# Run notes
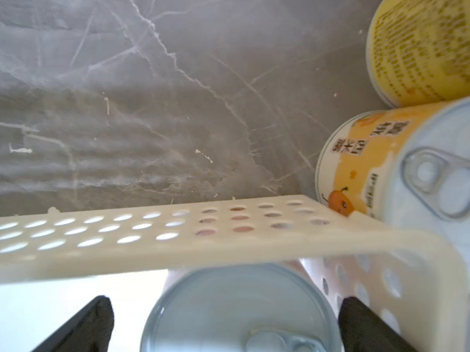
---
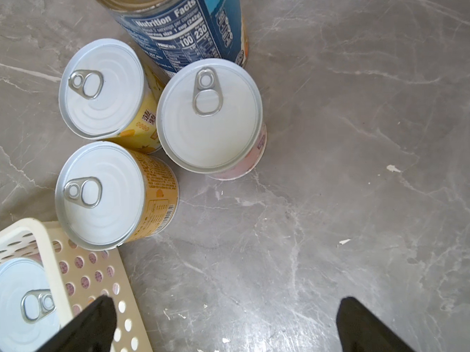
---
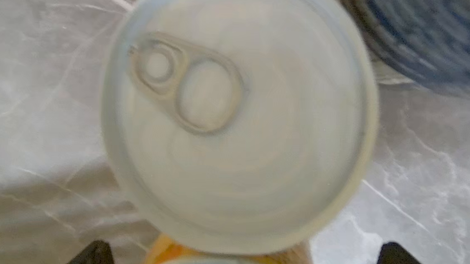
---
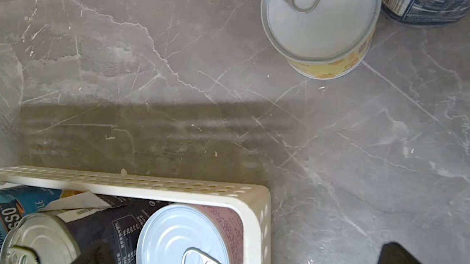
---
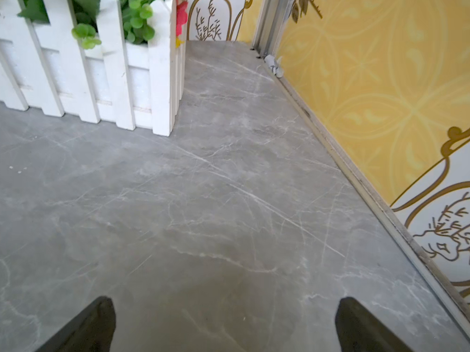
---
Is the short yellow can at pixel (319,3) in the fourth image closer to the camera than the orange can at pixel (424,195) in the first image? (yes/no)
No.
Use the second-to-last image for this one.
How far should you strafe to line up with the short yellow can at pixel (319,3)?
Right: 2.0 inches.
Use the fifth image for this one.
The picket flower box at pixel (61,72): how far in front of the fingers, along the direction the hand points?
6.8 inches.
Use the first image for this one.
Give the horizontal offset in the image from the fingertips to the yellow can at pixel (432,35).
Right: 3.3 inches.
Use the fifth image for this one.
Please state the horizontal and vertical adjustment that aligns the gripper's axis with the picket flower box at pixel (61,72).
Left: 6.0 inches and up: 2.7 inches.
